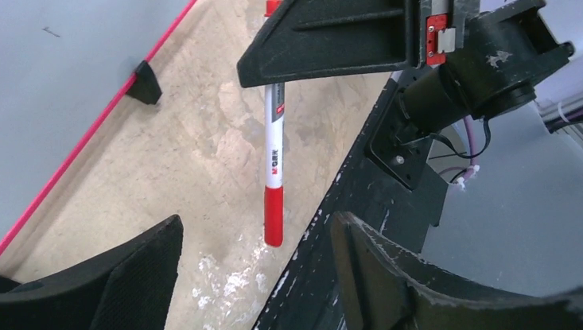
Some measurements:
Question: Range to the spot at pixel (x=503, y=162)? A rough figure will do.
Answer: approx. 482 mm

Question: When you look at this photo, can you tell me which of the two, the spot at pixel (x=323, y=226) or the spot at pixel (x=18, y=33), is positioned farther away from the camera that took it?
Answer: the spot at pixel (x=323, y=226)

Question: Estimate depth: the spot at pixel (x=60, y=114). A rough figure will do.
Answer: approx. 176 mm

